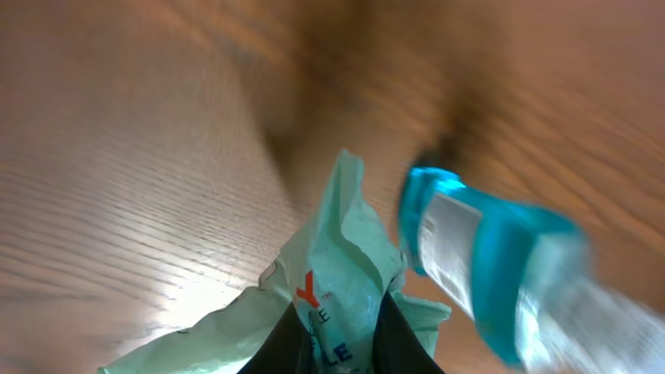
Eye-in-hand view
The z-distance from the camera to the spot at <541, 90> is 26.4 centimeters.
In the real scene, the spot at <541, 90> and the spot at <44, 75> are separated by 33.8 centimeters, point to point.
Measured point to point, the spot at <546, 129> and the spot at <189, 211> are 28.0 centimeters apart.
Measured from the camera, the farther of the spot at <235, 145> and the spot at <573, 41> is the spot at <573, 41>.
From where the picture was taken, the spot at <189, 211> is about 22.6 centimeters away.
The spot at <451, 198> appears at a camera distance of 20.4 centimeters.
